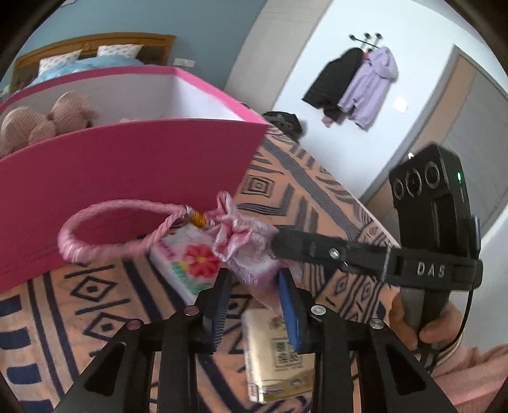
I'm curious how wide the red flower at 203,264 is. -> Approximately 26 millimetres.
